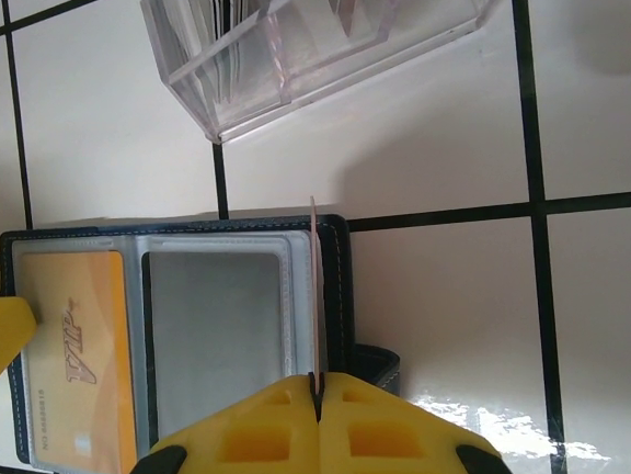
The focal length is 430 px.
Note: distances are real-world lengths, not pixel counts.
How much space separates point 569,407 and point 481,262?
46mm

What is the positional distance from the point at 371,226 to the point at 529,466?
0.271ft

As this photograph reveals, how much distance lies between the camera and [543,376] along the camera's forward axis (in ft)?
0.396

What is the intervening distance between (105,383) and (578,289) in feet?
0.535

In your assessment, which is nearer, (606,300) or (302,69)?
(606,300)

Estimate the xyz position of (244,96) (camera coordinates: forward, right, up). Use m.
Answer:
(0.148, -0.024, 0.048)

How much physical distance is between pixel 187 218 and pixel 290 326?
0.057 m

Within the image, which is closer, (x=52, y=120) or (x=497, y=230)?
(x=497, y=230)

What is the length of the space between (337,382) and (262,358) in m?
0.061

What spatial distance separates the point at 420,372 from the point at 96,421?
0.125 metres

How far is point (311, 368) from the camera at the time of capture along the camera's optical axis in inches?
5.26

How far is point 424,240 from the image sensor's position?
13.0 centimetres

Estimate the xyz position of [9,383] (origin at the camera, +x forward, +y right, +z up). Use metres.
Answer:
(0.199, -0.144, -0.069)

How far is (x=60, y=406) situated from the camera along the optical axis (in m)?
0.172

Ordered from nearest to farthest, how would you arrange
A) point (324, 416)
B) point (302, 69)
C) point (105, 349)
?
point (324, 416) → point (302, 69) → point (105, 349)

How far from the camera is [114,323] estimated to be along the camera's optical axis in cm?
15.9

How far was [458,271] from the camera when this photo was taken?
12.7 cm

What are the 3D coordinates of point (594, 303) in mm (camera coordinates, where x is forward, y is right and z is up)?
(116, 75, -18)

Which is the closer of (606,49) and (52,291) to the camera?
(606,49)

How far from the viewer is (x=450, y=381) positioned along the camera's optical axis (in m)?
0.129

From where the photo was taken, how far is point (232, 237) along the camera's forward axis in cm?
14.2

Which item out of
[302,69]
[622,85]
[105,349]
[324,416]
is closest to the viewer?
[324,416]

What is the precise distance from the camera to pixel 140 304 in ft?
0.506
